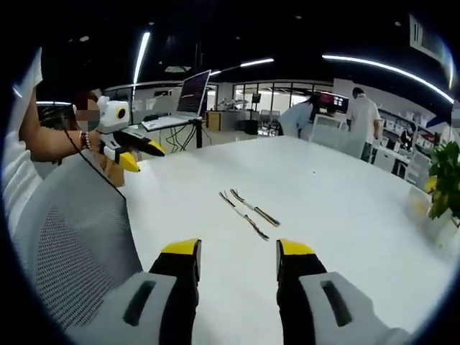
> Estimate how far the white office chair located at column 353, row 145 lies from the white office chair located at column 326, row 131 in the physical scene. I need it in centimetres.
25.2
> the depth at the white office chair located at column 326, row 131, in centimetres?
101.1
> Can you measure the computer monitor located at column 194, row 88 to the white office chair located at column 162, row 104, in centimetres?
575.1
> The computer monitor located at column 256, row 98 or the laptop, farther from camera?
computer monitor
